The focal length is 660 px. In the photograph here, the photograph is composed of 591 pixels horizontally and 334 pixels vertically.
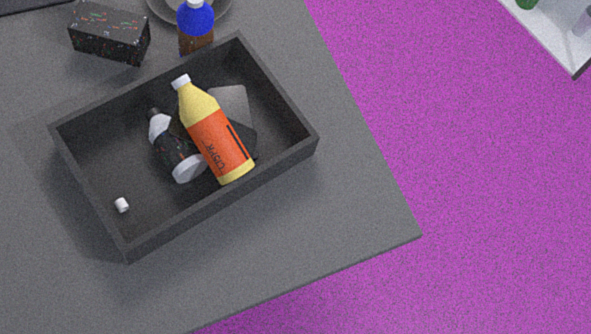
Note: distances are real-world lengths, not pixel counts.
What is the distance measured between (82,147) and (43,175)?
3.15 inches

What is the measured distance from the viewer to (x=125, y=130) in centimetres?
119.7

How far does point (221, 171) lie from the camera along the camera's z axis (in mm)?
1108

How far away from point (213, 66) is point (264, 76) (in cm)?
11.8

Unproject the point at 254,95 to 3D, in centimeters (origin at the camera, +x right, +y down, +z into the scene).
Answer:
(-7.8, -13.6, 125.6)

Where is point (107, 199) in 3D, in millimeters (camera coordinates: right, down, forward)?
(-322, 55, 1143)

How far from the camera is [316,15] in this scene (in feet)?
7.207

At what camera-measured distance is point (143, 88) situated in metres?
1.173

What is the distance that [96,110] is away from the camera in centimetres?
113.9

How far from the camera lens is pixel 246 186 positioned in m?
1.136

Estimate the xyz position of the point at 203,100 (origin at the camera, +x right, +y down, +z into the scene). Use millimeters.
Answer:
(-151, -110, 1092)

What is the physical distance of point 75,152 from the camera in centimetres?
116.9

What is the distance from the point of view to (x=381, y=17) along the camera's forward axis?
7.303 feet

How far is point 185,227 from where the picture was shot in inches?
44.07

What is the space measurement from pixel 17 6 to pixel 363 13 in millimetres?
1246
